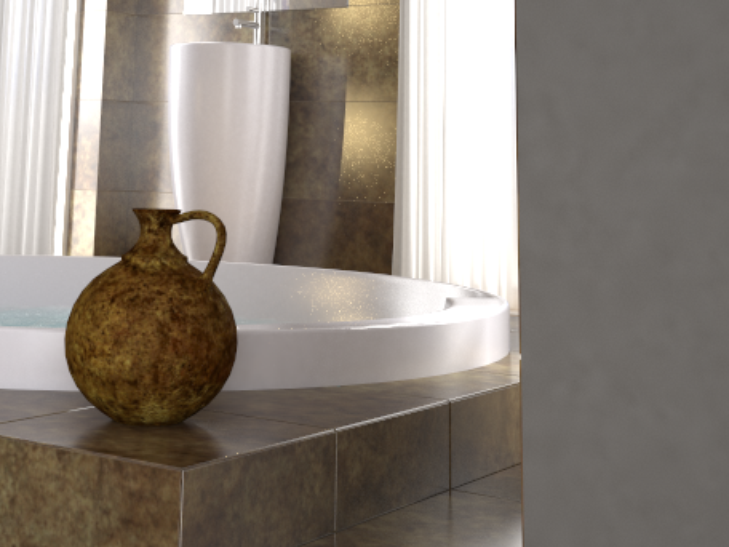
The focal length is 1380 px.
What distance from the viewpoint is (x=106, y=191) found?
5610mm

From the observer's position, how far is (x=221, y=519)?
1.73 metres

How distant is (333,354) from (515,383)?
0.33 meters

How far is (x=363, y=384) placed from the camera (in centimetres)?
236

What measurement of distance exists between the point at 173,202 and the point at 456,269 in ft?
4.16

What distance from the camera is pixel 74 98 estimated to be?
5.60m

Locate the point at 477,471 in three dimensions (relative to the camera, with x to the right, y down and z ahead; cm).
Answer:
(17, 28, 233)

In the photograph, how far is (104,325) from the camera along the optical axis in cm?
183

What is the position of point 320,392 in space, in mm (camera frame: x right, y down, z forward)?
(-70, 172, 2252)

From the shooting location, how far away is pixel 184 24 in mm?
5566

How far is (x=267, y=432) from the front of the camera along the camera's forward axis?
74.8 inches

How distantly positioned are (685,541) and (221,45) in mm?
4375

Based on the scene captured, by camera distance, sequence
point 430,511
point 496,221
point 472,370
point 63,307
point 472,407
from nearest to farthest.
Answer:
point 430,511
point 472,407
point 472,370
point 63,307
point 496,221

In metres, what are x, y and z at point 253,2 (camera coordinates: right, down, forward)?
(-0.42, -1.02, 5.39)

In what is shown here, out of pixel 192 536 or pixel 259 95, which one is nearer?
pixel 192 536

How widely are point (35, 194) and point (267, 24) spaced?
3.57ft

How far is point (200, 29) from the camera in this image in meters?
5.53

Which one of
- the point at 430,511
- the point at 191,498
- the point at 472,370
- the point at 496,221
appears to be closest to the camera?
the point at 191,498

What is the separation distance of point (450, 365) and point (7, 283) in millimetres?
1624

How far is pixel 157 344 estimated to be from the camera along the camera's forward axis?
1825 mm

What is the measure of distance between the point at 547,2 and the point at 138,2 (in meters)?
5.12

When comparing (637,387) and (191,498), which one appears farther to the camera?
(191,498)

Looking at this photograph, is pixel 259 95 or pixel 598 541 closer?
pixel 598 541
